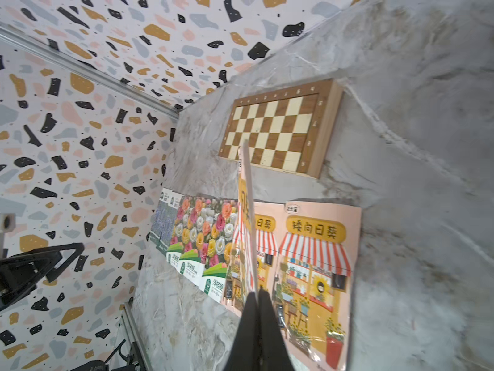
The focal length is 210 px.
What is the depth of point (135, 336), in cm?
63.9
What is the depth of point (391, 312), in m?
0.191
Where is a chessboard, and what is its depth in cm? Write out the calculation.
Pixel: (284, 120)
Edge pixels: (268, 168), (289, 87)
Size in pixels = √((289 − 268)² + (168 − 87)²) = 84 px
Real size ≈ 12.1 cm
Distance = focal length × real size ÷ size in pixels = 210 × 12.1 ÷ 84 = 30.2 cm
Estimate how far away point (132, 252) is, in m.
0.811
